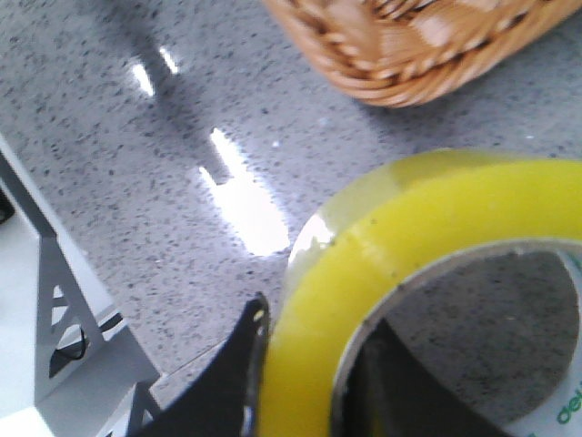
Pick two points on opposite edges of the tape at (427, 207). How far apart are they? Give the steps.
True size ~ 6.1 cm
Opposite edges: (265, 367), (534, 159)
Size in pixels = sqrt((534 - 265)**2 + (367 - 159)**2) = 340 px
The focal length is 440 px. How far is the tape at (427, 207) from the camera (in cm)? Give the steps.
Distance from the camera = focal length * true size / size in pixels = 440 * 6.1 / 340 = 7.9 cm
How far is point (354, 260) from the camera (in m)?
0.080
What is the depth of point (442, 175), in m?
0.079
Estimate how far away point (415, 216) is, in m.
0.078
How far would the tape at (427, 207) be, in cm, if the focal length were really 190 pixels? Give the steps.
Distance from the camera = focal length * true size / size in pixels = 190 * 6.1 / 340 = 3.4 cm
